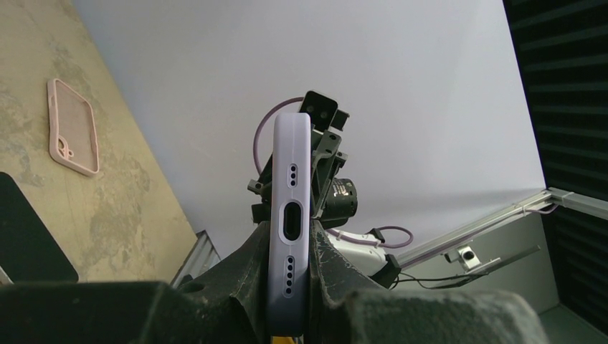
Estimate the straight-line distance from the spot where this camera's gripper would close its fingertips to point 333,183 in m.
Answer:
0.266

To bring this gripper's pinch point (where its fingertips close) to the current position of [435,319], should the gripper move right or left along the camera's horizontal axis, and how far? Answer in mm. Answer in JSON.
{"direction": "right", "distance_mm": 21}

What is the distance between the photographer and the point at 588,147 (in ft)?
6.660

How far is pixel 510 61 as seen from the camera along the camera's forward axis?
2.551 feet

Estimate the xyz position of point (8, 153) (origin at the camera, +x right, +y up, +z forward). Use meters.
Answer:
(-0.342, 0.024, 0.348)

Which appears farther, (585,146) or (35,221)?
(585,146)

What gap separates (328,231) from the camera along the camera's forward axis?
49.0cm

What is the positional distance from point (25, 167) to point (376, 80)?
67.9 centimetres

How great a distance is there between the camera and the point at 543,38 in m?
1.958

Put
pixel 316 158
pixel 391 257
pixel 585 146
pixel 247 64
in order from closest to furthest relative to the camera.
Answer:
pixel 316 158, pixel 391 257, pixel 247 64, pixel 585 146

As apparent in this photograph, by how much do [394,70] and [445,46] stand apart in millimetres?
140

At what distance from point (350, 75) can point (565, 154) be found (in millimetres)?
2312

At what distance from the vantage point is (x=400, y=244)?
2.818 feet

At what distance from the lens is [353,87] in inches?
29.86

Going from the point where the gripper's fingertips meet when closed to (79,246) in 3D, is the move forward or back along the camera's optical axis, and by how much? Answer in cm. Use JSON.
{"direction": "forward", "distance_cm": 24.1}

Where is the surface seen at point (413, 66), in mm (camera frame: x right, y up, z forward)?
(259, 269, 760)

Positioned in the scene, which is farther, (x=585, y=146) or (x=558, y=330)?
(x=558, y=330)

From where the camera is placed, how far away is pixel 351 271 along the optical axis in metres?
0.082

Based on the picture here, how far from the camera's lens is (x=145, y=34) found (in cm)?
69.2

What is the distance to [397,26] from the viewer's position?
0.737 metres

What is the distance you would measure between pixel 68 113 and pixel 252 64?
1.268ft

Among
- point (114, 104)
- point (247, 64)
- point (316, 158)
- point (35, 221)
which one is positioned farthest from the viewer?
point (247, 64)

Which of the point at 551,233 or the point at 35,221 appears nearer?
the point at 35,221

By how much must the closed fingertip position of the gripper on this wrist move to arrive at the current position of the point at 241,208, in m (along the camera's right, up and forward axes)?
(-0.166, -0.062, 0.648)

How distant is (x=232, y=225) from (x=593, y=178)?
8.266 feet

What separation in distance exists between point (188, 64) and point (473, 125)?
73.1 cm

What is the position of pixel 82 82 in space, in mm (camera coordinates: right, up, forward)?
(-407, 167, 547)
